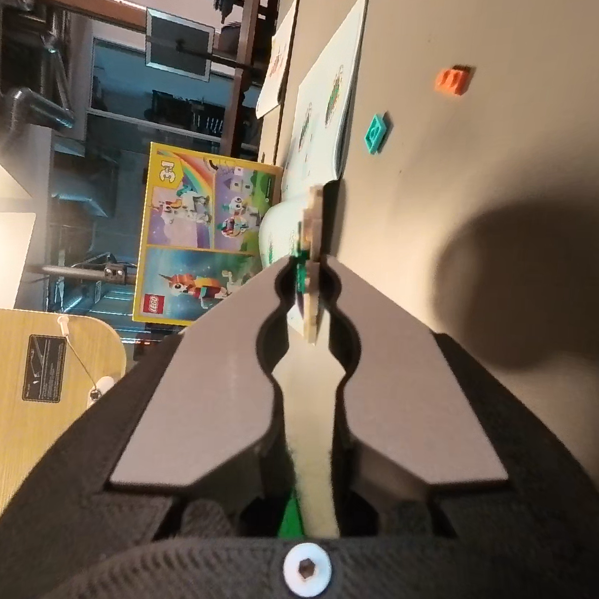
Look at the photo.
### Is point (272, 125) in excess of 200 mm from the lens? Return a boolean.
true

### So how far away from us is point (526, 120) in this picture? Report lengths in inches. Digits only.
4.7

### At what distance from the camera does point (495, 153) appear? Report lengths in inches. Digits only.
5.2

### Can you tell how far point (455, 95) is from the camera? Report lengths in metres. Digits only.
0.157

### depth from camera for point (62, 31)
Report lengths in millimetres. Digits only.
4706

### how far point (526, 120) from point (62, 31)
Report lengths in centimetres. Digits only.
616.9

